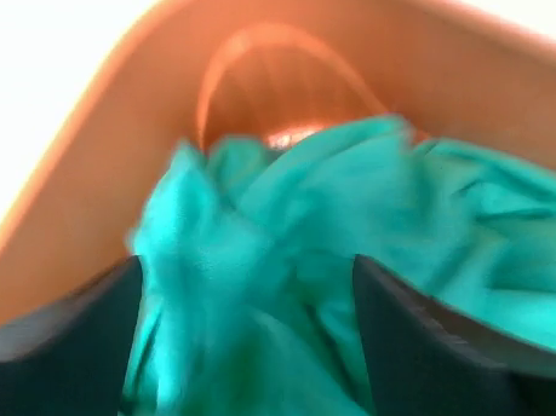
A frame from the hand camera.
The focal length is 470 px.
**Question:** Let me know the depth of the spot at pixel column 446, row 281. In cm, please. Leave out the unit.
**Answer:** 17.4

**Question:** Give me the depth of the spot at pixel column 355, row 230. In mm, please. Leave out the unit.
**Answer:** 183

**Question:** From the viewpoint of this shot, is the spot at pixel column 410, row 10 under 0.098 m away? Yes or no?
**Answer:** no

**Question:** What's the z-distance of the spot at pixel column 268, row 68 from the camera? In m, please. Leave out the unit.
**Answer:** 0.223

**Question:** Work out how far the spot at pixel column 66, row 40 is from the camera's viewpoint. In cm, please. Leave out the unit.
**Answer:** 37.6

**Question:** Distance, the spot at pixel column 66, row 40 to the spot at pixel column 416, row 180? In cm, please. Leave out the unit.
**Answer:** 31.8

